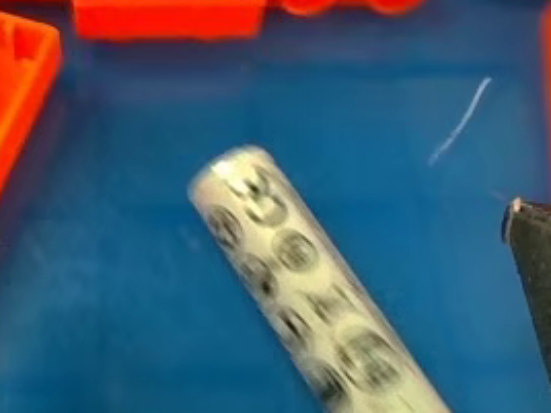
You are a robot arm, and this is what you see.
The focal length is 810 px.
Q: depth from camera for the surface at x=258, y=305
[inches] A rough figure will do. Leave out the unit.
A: 5
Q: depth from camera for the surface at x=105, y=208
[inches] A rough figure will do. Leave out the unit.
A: 5
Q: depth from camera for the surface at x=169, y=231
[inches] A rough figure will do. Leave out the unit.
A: 5
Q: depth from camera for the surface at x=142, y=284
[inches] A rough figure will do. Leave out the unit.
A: 5
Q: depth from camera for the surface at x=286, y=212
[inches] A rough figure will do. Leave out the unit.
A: 5
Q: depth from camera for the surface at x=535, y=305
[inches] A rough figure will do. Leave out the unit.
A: 4
